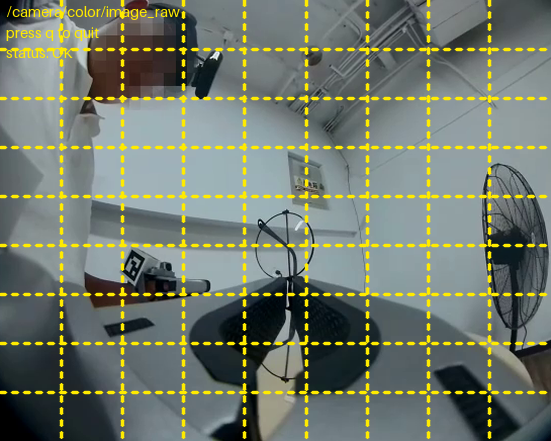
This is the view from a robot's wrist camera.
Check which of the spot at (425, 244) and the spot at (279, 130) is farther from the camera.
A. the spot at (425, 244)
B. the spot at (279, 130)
B.
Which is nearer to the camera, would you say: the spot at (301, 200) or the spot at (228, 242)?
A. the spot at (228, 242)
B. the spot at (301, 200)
A.
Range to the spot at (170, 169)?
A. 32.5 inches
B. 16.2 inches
A.
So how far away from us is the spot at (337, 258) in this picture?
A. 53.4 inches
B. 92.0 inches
A.
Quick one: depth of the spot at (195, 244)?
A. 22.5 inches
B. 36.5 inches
B.
